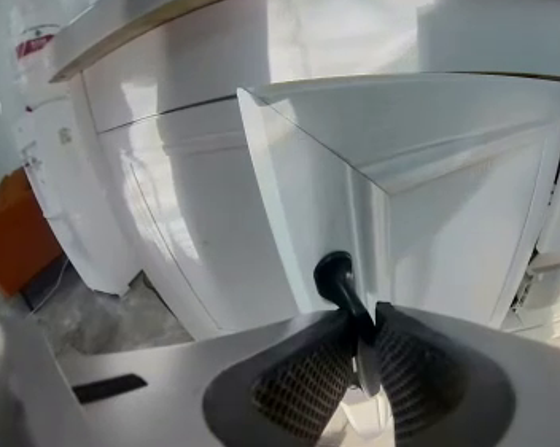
Q1. What depth does the camera see the spot at (457,177) at?
[A] 0.087 meters
[B] 0.189 meters
A1. B

Q2. Along the viewing direction, how far away is the spot at (454,275)?
[A] 0.127 meters
[B] 0.260 meters
A2. B

Q3. Camera-to-spot at (204,275) range?
[A] 0.187 meters
[B] 0.401 meters
A3. B

Q4. Given 0.08 meters, is the spot at (400,172) nearer the camera than that?
[A] Yes
[B] No
A4. B

